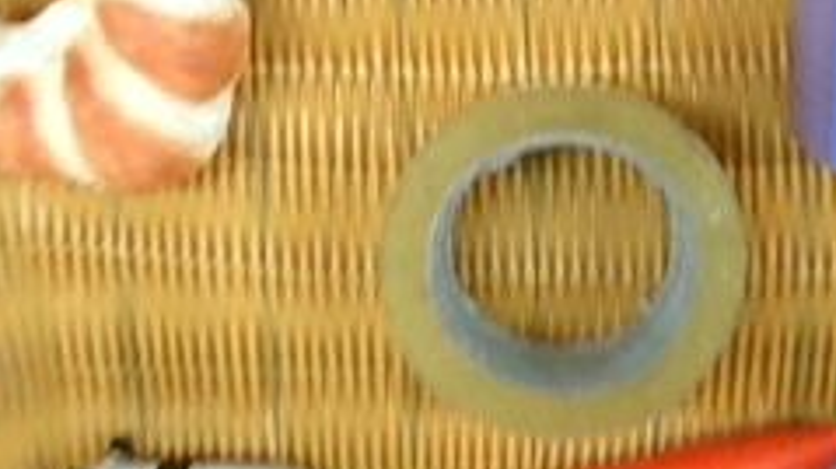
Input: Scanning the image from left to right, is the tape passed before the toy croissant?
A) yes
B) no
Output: B
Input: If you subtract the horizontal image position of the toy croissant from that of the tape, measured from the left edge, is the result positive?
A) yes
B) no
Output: A
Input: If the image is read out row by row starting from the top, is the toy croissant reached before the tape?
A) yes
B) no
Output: A
